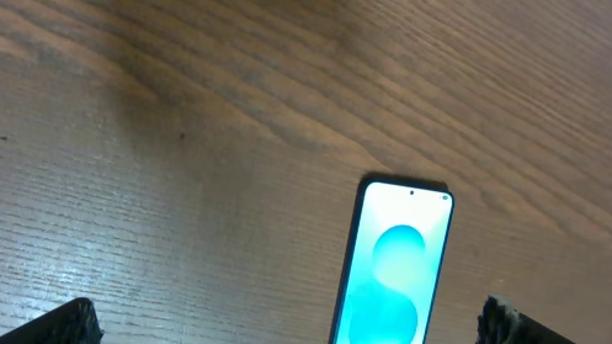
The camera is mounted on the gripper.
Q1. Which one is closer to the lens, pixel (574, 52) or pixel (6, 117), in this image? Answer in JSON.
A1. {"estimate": "pixel (6, 117)"}

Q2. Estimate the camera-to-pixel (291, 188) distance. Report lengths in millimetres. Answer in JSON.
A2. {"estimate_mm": 250}

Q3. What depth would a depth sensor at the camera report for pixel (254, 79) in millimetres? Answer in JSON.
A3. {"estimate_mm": 235}

